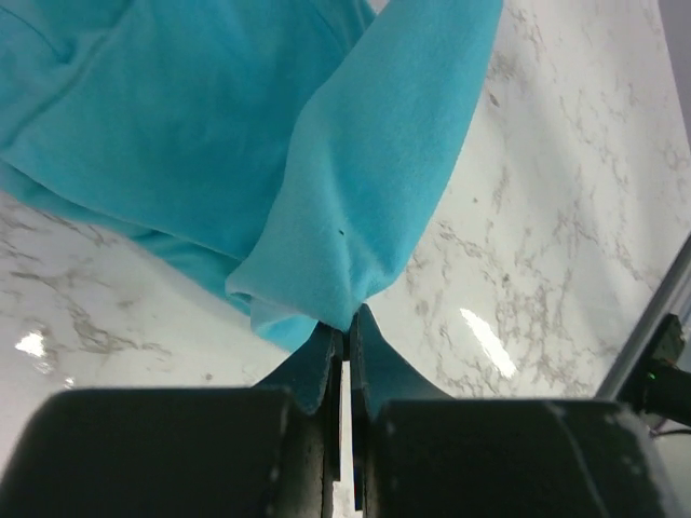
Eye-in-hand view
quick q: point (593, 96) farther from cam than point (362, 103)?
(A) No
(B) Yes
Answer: (B) Yes
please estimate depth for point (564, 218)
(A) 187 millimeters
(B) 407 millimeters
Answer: (B) 407 millimeters
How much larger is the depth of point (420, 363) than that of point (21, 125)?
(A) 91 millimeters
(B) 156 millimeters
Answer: (B) 156 millimeters
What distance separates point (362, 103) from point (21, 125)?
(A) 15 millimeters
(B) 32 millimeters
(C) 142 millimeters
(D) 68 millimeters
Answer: (C) 142 millimeters
